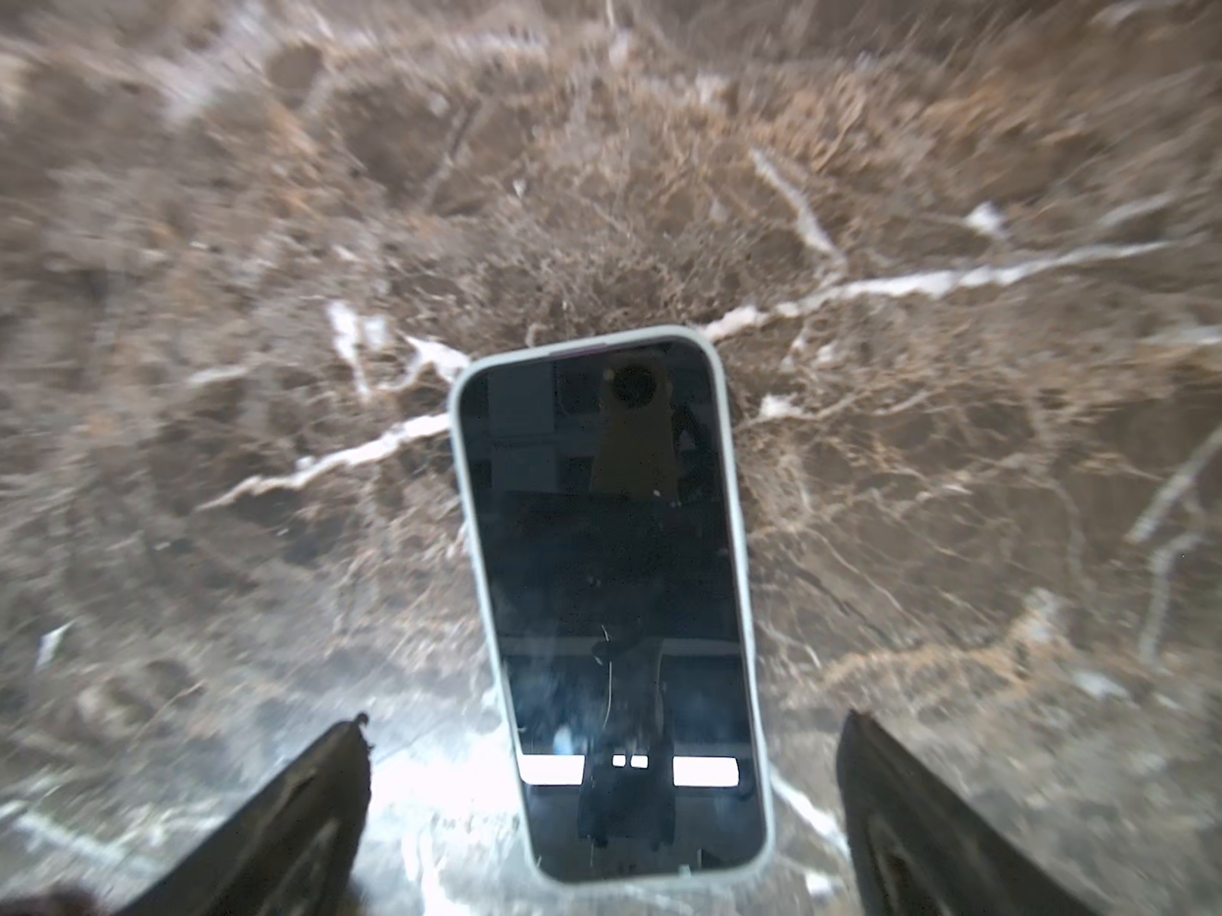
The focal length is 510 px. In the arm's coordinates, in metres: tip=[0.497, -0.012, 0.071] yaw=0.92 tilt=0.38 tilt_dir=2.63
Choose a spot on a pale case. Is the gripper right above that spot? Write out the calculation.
Pale case: at (740, 556)
Going straight down, the gripper lands at: (607, 627)
Error right in the image ≈ 0.036 m
Error up in the image ≈ 0.020 m
Image right, in the arm's axes = (cos(yaw), sin(yaw)) = (cos(0.92), sin(0.92)) = (0.606, 0.796)
Image up, in the arm's axes = (-sin(yaw), cos(yaw)) = (-0.796, 0.606)
Move = error right × image right + error up × image up = 0.036 × (0.606, 0.796) + 0.020 × (-0.796, 0.606) = (0.006, 0.041) m
Goal = tip + move = (0.497, -0.012) + (0.006, 0.041) = (0.503, 0.029) m
Length of the move = √(0.006² + 0.041²) = 0.041 m
Lined up (within 0.02 m)? 0.041 ≥ 0.02, so no
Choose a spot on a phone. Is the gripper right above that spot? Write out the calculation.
Phone: at (607, 603)
Going straight down, the gripper lands at: (607, 627)
Error right in the image ≈ 0.000 m
Error up in the image ≈ 0.007 m
Image right, in the arm's axes = (cos(yaw), sin(yaw)) = (cos(0.92), sin(0.92)) = (0.606, 0.796)
Image up, in the arm's axes = (-sin(yaw), cos(yaw)) = (-0.796, 0.606)
Move = error right × image right + error up × image up = 0.000 × (0.606, 0.796) + 0.007 × (-0.796, 0.606) = (-0.006, 0.004) m
Goal = tip + move = (0.497, -0.012) + (-0.006, 0.004) = (0.491, -0.008) m
Length of the move = √((-0.006)² + 0.004²) = 0.007 m
Lined up (within 0.02 m)? 0.007 < 0.02, so yes
